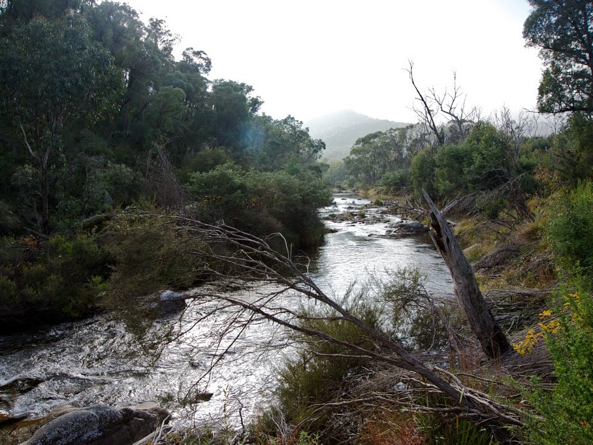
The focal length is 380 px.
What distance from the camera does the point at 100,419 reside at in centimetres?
510

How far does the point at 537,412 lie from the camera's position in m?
3.00

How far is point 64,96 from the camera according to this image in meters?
14.1

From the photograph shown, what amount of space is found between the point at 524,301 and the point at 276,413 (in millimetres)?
5347

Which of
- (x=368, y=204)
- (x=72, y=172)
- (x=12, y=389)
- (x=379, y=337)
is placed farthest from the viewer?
(x=368, y=204)

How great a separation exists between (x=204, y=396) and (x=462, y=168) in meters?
23.3

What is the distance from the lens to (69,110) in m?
15.2

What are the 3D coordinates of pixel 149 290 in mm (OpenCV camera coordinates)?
(-1660, 768, 4194)

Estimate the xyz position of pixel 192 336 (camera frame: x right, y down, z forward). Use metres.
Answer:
(-2.44, 2.68, 8.77)

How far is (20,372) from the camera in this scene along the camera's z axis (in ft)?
23.8

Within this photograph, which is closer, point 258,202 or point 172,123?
point 258,202

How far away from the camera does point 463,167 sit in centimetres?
2542

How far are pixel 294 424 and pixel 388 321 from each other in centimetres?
407

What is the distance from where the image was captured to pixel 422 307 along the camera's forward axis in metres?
7.36

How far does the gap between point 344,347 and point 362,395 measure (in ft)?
3.70

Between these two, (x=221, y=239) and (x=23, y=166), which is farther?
(x=23, y=166)

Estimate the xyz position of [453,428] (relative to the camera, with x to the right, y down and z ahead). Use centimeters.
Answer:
(143, 189, 349)

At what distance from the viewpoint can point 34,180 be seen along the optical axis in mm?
15036

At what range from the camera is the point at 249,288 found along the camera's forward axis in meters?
3.85

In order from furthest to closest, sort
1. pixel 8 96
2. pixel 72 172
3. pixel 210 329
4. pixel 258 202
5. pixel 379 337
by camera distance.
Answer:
pixel 258 202
pixel 72 172
pixel 8 96
pixel 210 329
pixel 379 337

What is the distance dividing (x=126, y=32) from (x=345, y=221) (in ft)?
76.5

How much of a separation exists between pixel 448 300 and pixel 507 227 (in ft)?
20.1

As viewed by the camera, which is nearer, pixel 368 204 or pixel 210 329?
pixel 210 329
